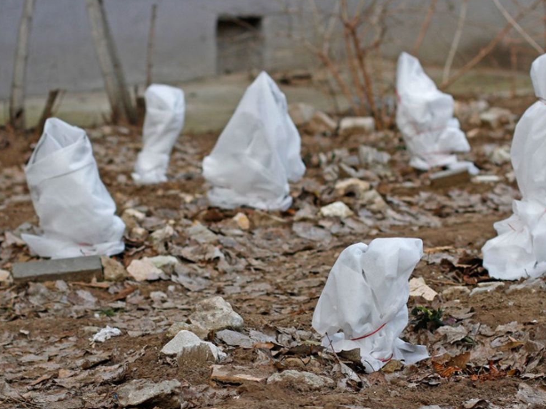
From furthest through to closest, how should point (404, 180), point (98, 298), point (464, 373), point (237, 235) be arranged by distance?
point (404, 180), point (237, 235), point (98, 298), point (464, 373)

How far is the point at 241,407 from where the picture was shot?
112 inches

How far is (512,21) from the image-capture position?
8.44m

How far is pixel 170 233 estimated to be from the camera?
18.4ft

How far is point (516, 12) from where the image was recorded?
11380 mm

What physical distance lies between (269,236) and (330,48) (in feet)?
18.6

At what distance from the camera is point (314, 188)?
22.8 ft

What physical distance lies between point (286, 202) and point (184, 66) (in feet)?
18.3

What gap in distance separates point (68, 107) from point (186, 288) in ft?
20.7

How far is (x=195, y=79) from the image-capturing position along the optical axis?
11.6 meters

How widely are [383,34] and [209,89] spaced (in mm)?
2672

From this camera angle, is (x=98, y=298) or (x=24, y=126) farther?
(x=24, y=126)

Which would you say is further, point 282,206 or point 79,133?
point 282,206

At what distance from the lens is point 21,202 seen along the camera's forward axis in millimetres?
6889

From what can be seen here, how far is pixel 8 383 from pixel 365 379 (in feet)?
4.66

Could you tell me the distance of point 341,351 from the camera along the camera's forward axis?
3370 mm

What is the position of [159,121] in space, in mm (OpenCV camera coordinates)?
(-934, -687, 7281)

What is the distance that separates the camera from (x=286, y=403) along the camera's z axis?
2853mm

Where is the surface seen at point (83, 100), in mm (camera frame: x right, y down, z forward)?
(-2335, -1280, 10913)

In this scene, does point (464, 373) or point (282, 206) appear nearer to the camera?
point (464, 373)

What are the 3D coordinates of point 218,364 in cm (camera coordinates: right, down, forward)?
(-21, 60, 328)

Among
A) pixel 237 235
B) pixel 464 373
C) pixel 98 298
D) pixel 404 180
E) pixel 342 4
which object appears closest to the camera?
pixel 464 373

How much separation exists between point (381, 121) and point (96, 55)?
144 inches
